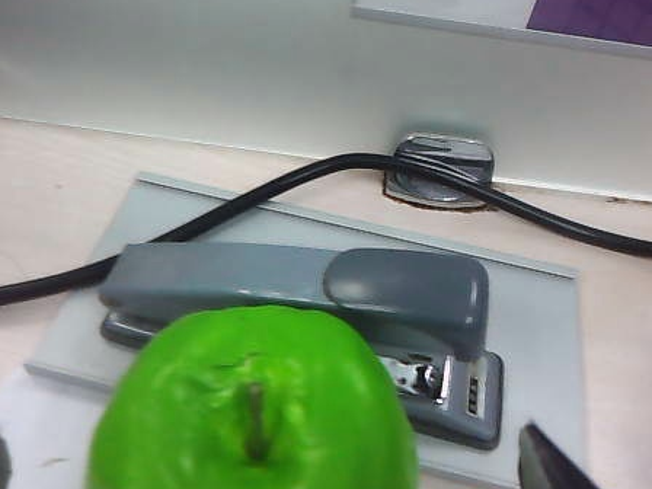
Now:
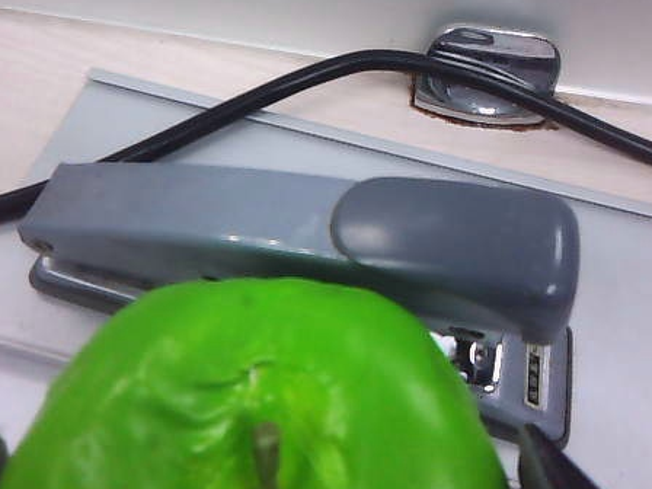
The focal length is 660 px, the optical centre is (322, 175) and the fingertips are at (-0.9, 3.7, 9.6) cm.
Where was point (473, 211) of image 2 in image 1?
[419, 270]
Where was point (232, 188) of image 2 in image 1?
[254, 258]
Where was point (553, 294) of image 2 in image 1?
[470, 323]
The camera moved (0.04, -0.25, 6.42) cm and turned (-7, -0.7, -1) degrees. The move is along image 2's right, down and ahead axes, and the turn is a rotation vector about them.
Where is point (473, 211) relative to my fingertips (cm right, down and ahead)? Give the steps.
Match in image 1: (419, 270)
Lens distortion: small
Corrected for the turn = (419, 270) rotated by (7, 0.7, 1) degrees = (425, 191)
Disparity in x = 425 - 473 = -48 px
Pixels from centre = 425 - 322 = 103 px
Depth = (focal length * move right - pixels from centre * move ahead) / disparity = (660 * 0.04 - 103 * 6.42) / (-48) = (26.4 - 661.26) / (-48) = -634.86 / (-48) = 13.2 cm
Right of the camera = (x - centre x) * depth / focal length = (473 - 322) * 13.2 / 660 = 3.0 cm
Down from the camera = (y - centre y) * depth / focal length = (211 - 175) * 13.2 / 660 = 0.7 cm
Offset = (right, down, depth) - fingertips = (3.0, 0.7, 13.2) - (-0.9, 3.7, 9.6) = (3.9, -3.0, 3.6) cm
Between the fingers? no
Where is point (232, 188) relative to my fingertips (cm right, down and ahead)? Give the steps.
Match in image 1: (254, 258)
Lens distortion: small
Corrected for the turn = (254, 258) rotated by (7, 0.7, 1) degrees = (262, 176)
Disparity in x = 262 - 232 = 30 px
Pixels from centre = 262 - 322 = -60 px
Depth = (focal length * move right - pixels from centre * move ahead) / disparity = (660 * 0.04 - (-60) * 6.42) / 30 = (26.4 - (-385.2)) / 30 = 411.6 / 30 = 13.7 cm
Right of the camera = (x - centre x) * depth / focal length = (232 - 322) * 13.7 / 660 = -1.9 cm
Down from the camera = (y - centre y) * depth / focal length = (188 - 175) * 13.7 / 660 = 0.3 cm
Offset = (right, down, depth) - fingertips = (-1.9, 0.3, 13.7) - (-0.9, 3.7, 9.6) = (-1.0, -3.4, 4.1) cm
Between the fingers? no
